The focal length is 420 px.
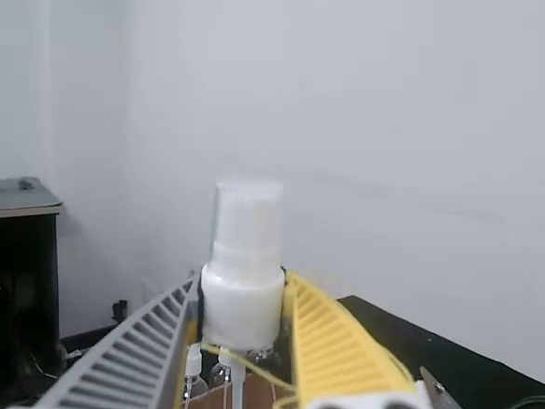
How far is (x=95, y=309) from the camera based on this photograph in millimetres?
1851

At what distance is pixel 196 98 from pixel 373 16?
24.06 inches

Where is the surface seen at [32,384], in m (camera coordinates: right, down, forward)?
(-0.921, 0.690, 1.601)

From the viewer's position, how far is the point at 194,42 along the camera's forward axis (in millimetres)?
1178

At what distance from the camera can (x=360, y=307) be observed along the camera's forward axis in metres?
0.844

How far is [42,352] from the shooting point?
1771 millimetres

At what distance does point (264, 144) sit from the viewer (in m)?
1.020

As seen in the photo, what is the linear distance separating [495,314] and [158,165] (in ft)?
3.642

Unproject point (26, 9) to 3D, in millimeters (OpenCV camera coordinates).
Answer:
(-859, -681, 1451)

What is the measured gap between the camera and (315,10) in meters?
0.843

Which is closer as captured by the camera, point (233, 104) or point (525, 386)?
point (525, 386)

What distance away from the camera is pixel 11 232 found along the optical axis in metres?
1.650

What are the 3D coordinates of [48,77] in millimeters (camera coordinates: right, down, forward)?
(-827, -467, 1540)

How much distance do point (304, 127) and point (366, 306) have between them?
0.393m

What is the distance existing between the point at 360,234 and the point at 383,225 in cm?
6.0

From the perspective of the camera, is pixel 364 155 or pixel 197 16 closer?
pixel 364 155

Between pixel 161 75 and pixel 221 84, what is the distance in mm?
337

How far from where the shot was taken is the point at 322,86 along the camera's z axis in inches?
33.88

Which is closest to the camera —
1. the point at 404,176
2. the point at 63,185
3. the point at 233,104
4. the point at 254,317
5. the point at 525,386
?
the point at 254,317

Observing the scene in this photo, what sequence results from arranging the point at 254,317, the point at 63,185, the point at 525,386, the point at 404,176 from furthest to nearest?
1. the point at 63,185
2. the point at 404,176
3. the point at 525,386
4. the point at 254,317

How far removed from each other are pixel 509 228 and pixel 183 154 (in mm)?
939

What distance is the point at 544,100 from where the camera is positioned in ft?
1.907

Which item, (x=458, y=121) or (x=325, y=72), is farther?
(x=325, y=72)
